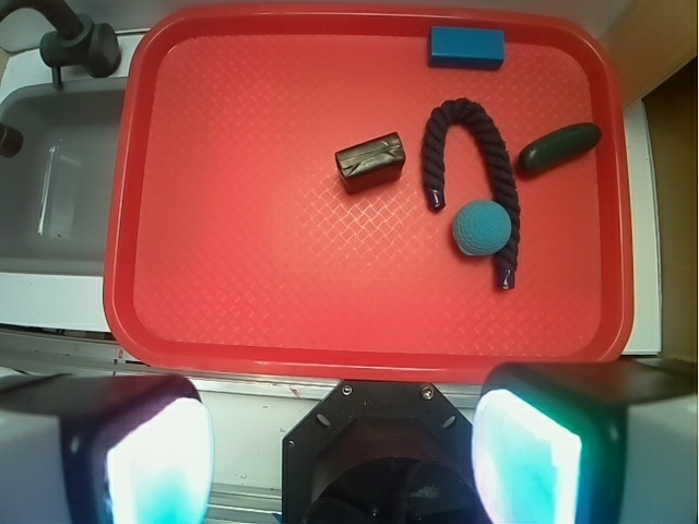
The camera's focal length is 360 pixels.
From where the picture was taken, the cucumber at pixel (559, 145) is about 10.7 in away.
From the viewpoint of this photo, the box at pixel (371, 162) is 10.1 in away.
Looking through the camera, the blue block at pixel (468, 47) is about 11.4 in away.
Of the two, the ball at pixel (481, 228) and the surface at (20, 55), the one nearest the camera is the ball at pixel (481, 228).
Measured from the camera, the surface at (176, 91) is 12.0 in away.
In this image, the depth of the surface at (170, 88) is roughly 12.0 in.
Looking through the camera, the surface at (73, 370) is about 11.5 in away.
